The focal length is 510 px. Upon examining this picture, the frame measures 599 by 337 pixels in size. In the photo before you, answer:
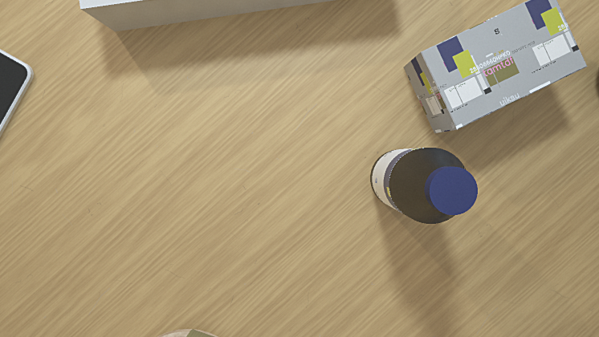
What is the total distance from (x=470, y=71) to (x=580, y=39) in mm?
156

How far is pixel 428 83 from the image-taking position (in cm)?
43.5

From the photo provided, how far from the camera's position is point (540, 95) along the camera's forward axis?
48.8cm

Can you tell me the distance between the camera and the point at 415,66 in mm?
448

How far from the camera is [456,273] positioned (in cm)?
49.2

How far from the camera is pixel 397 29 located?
48.7cm

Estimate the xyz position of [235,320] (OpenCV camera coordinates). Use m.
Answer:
(-0.061, 0.147, 0.495)

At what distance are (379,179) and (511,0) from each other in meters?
0.224

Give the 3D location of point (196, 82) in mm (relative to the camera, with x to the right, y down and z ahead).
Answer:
(-98, -82, 489)

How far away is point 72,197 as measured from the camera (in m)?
0.492

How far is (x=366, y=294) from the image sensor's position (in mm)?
493

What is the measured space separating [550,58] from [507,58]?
0.036 m

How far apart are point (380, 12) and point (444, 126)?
12.9 cm

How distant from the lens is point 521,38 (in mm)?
414

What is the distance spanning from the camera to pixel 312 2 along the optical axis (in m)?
0.484

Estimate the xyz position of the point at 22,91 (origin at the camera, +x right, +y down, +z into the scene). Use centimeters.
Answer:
(-25.8, -7.1, 48.3)
